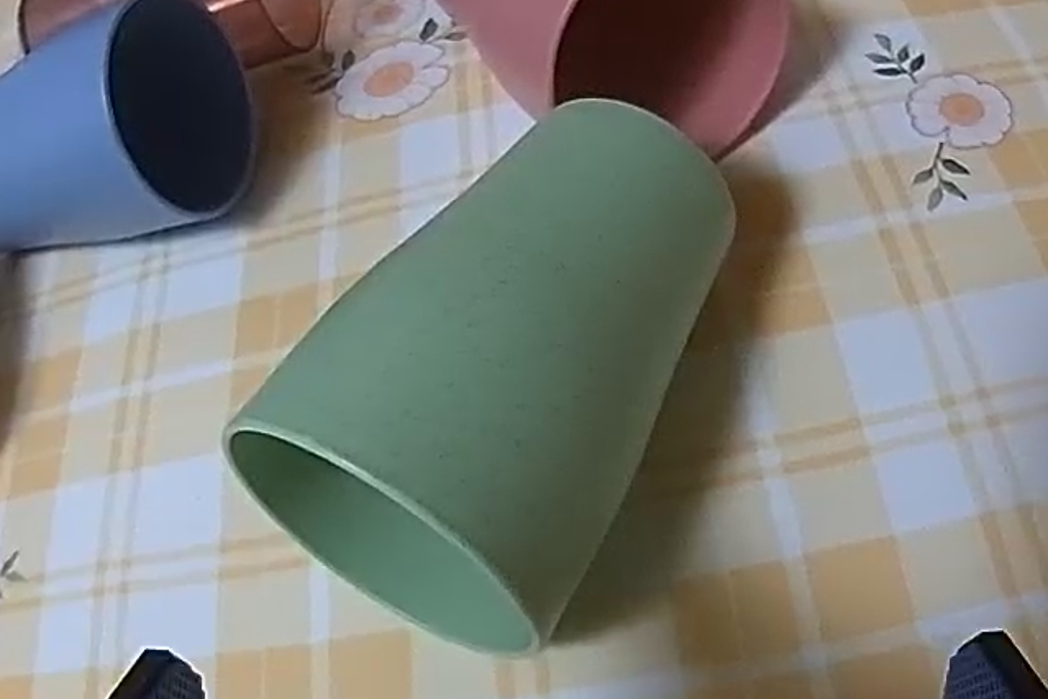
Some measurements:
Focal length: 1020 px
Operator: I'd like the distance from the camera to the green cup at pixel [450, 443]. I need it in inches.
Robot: 6.4in.
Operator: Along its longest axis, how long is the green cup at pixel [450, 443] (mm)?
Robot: 120mm.
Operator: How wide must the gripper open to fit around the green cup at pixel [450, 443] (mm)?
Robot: 60mm.
